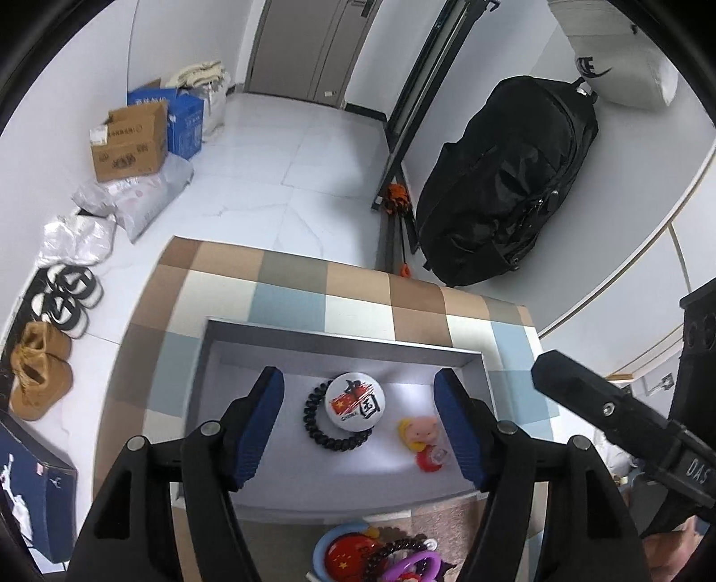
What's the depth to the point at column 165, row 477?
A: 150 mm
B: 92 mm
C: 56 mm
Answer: C
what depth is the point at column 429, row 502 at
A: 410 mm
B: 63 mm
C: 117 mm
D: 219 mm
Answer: C
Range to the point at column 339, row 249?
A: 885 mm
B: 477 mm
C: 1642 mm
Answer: A
